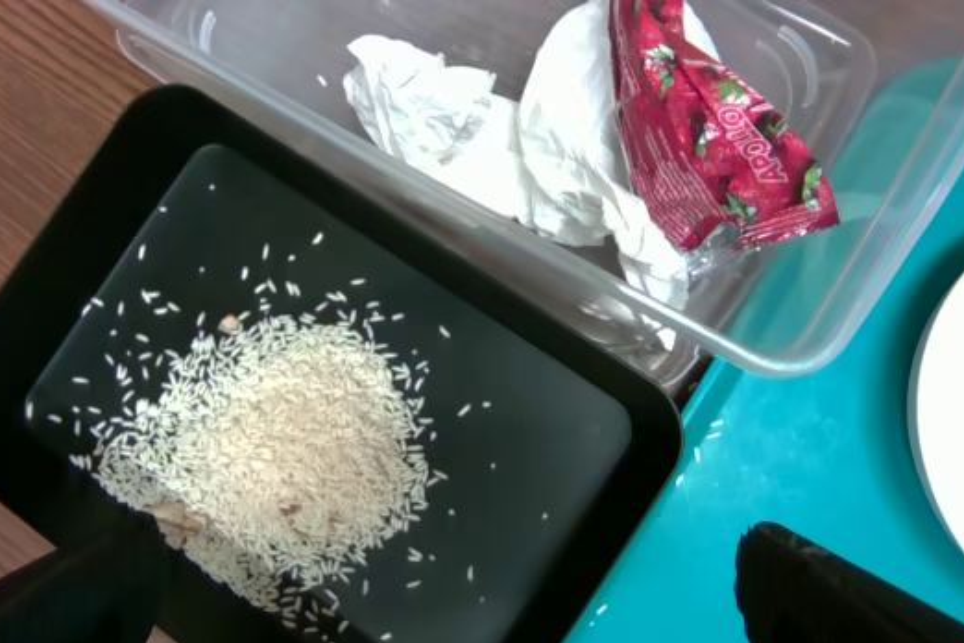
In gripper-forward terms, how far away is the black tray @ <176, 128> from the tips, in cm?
21.8

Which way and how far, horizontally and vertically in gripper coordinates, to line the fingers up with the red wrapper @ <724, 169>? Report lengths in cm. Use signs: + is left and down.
(-9.5, -3.2)

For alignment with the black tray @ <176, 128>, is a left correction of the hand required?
yes

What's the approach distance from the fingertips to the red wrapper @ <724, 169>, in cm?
14.3

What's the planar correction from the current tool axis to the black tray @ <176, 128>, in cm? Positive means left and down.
(12.9, -3.6)

